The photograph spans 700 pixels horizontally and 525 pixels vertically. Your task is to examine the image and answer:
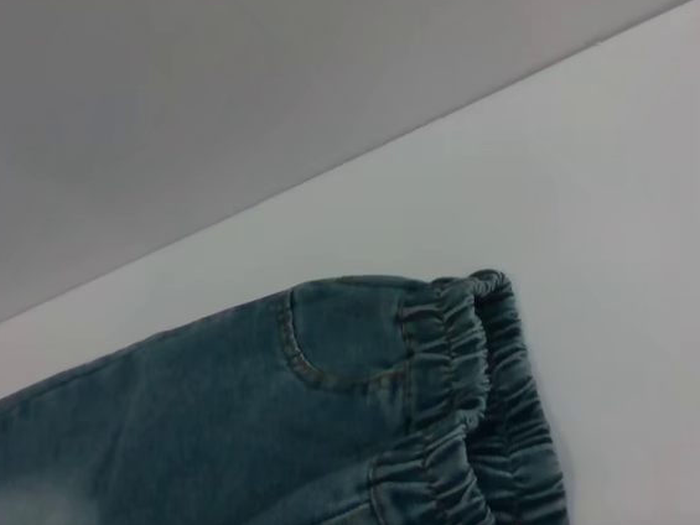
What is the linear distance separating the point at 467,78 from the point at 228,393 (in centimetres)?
22.6

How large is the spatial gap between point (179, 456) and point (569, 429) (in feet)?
0.701

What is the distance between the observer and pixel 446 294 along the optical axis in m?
0.351

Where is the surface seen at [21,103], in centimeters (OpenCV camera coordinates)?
(-17.8, -8.7, 41.8)

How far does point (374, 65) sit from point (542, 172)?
0.111 metres

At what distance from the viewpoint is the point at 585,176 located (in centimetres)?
37.8

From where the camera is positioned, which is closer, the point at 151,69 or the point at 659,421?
the point at 659,421

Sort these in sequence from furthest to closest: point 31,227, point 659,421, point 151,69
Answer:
point 31,227, point 151,69, point 659,421

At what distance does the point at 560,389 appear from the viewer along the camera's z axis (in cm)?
32.5

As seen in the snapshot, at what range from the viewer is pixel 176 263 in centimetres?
52.3

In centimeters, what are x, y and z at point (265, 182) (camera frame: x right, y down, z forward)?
(-5.5, -5.2, 49.1)

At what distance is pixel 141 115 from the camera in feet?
1.422

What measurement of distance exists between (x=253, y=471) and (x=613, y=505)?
178 millimetres

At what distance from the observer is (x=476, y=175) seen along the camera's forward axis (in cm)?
41.8

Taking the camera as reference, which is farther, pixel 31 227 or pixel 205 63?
pixel 31 227

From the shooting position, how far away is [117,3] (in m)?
0.375

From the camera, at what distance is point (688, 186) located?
34.4 cm

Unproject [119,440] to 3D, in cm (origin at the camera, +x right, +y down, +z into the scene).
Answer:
(-13.5, 10.4, 44.8)

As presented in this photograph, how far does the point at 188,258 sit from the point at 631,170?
0.294 m

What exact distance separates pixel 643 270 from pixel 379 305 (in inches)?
5.01

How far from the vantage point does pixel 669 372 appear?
30.4 cm

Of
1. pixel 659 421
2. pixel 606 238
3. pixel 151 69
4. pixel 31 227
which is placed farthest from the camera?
pixel 31 227

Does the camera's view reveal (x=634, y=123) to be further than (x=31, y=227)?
No
